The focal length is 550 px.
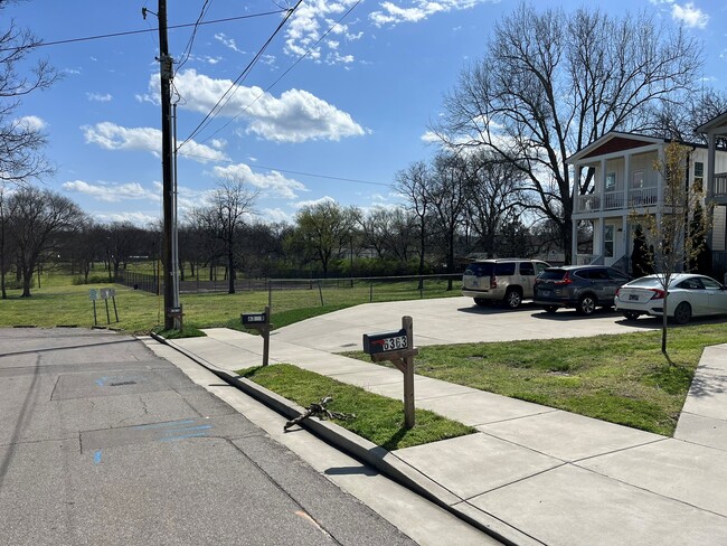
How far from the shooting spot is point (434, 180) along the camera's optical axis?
57438mm

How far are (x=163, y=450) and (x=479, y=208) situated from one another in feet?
163

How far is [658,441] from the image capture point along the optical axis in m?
5.52

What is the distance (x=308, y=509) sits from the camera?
14.3 ft

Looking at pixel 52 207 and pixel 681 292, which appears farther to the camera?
pixel 52 207

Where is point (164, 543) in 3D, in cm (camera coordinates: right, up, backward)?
(-136, -184, -378)

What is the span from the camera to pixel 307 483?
16.2 ft

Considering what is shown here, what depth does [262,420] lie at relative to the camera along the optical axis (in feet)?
24.1

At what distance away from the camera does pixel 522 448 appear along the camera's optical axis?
5.43 metres

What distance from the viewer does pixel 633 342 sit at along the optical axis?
35.7ft

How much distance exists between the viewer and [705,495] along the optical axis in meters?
4.23

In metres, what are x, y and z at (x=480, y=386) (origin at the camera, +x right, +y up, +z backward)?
(1.74, -1.69, -8.21)

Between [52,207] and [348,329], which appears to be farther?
[52,207]

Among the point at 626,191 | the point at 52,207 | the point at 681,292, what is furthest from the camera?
the point at 52,207

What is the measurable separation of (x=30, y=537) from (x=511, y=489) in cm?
356

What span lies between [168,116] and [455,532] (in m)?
18.1

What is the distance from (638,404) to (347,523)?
4.30 meters

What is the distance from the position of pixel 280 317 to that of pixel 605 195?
20011mm

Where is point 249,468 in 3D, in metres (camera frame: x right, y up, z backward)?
(-1.10, -1.88, -5.34)

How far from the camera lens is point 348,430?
6246 millimetres

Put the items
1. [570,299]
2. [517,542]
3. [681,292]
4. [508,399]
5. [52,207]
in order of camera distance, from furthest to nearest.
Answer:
[52,207], [570,299], [681,292], [508,399], [517,542]

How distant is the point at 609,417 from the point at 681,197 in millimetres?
4541

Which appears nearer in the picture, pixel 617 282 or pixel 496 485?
pixel 496 485
